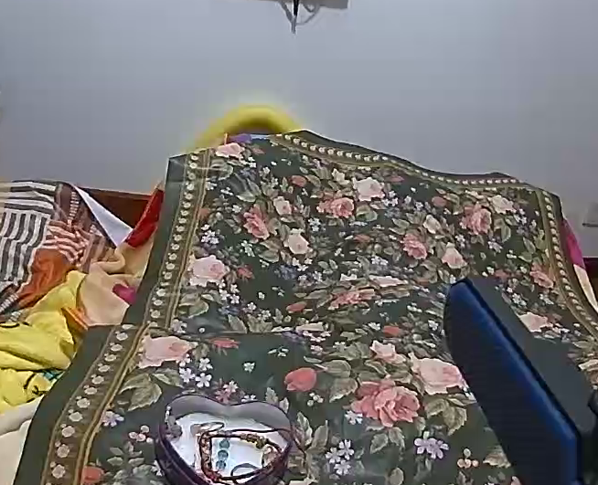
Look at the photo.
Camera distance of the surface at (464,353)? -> The surface at (464,353) sits about 113 mm away.
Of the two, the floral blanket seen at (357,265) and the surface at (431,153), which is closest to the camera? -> Closer: the floral blanket seen at (357,265)
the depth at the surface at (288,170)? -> About 960 mm.
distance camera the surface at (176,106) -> The surface at (176,106) sits about 1661 mm away.
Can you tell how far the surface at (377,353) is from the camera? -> The surface at (377,353) sits about 535 mm away.
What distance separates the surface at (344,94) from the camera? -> Estimated at 1669 mm.
